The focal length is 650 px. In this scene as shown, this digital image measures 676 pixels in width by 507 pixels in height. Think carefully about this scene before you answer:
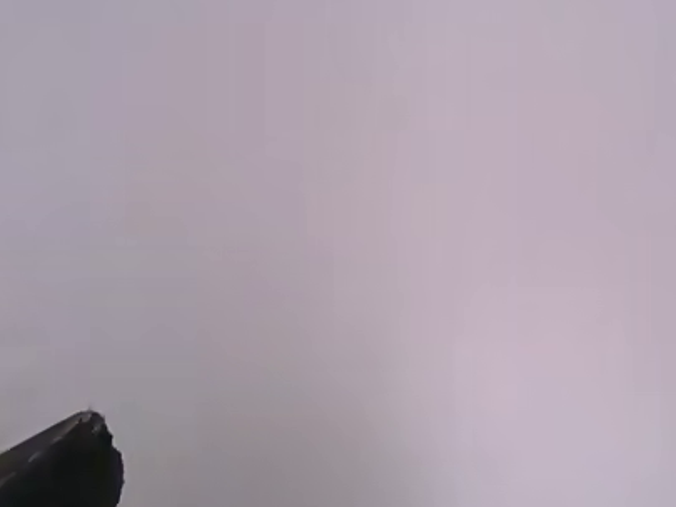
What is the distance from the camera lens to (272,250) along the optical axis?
268 millimetres

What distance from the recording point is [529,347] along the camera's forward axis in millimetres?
259

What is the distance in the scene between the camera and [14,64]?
11.33 inches

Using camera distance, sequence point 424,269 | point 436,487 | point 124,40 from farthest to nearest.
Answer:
1. point 124,40
2. point 424,269
3. point 436,487

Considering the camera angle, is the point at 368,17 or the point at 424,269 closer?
the point at 424,269

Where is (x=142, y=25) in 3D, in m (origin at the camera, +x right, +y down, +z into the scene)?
(-0.085, -0.101, 0.294)

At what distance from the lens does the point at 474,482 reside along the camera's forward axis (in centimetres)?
24.5

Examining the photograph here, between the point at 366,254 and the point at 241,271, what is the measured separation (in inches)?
1.96

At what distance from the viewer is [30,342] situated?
257 millimetres

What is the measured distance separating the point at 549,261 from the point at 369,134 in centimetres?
9.5

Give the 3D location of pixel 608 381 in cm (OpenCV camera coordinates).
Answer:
(11.0, 5.2, 25.6)

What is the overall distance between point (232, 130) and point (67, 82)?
2.83 inches

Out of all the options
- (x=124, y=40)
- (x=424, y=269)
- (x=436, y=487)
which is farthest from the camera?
(x=124, y=40)

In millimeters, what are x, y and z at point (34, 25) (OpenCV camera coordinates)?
(-130, -99, 293)

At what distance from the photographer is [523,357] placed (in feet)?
0.845

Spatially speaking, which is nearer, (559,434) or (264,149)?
(559,434)

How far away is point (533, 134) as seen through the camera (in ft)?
0.931

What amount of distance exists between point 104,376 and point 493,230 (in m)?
0.161

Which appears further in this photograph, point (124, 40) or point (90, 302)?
point (124, 40)

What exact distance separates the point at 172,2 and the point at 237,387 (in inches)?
6.80

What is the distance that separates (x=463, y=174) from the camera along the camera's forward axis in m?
0.278

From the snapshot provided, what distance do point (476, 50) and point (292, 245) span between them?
0.126m

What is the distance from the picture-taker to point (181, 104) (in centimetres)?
28.4
